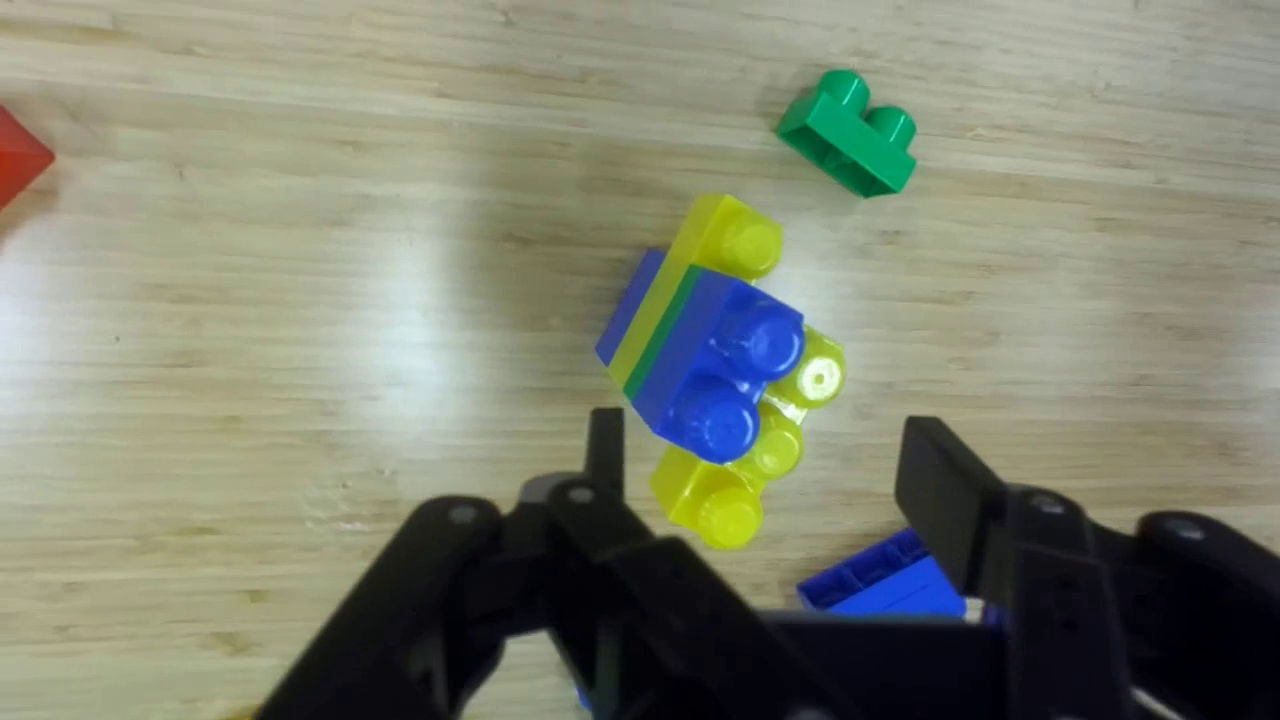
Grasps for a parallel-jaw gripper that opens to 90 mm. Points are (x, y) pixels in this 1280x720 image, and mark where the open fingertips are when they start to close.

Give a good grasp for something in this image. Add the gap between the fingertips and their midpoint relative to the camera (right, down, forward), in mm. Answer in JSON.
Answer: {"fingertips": [[676, 463], [810, 296]], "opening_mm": 81, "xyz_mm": [39, 7, 278]}

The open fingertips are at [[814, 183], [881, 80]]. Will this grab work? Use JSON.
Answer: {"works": true}

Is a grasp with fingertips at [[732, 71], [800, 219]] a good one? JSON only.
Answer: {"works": false, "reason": "slips"}

